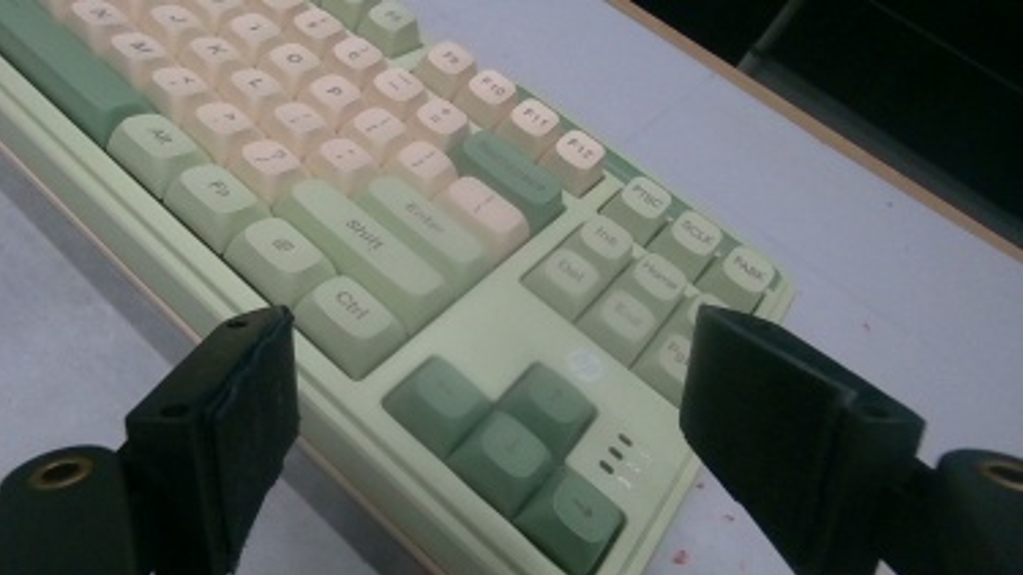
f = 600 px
**To put the Ctrl key at (345, 320) at the image centre by sliding the object itself, should it move left or right?**
right

**Would a person facing the camera need to reach to their right to get the Ctrl key at (345, 320)?**
yes

